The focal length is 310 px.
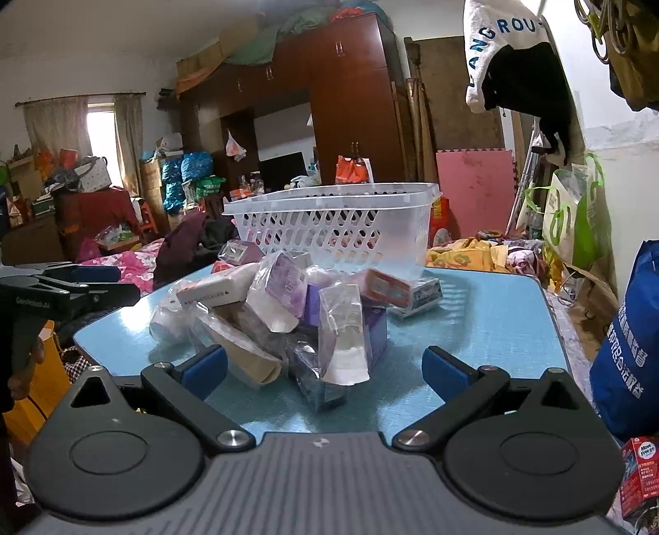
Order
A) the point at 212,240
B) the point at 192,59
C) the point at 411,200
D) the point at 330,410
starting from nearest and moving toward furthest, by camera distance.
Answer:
1. the point at 330,410
2. the point at 411,200
3. the point at 212,240
4. the point at 192,59

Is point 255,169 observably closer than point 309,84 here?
No

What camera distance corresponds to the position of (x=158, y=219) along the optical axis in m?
3.35

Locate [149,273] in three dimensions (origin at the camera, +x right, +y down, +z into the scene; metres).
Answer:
(-0.967, -0.013, 1.483)

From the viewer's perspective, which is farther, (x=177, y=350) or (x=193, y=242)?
(x=193, y=242)

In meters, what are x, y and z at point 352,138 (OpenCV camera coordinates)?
(0.219, -1.164, 2.421)

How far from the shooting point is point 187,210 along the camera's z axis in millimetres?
3082

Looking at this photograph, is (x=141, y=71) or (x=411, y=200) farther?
(x=141, y=71)

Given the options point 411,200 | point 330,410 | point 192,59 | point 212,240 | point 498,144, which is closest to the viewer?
point 330,410

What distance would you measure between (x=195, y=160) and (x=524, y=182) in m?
3.11

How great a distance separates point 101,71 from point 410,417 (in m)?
4.51

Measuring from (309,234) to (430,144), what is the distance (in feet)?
8.49

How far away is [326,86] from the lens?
2.33m

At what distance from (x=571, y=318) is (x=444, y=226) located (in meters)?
1.89

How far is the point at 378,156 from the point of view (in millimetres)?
2375

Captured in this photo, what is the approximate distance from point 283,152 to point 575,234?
3.13 m

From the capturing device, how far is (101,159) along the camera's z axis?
244.2 cm

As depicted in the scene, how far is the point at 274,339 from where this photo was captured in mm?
229

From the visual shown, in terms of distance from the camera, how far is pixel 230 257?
0.38 metres

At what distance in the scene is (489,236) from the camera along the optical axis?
5.106 feet

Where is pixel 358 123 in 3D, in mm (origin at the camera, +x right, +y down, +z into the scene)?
(268, -1282, 2345)

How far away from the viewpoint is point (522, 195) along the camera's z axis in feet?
4.96

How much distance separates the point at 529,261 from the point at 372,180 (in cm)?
174.8
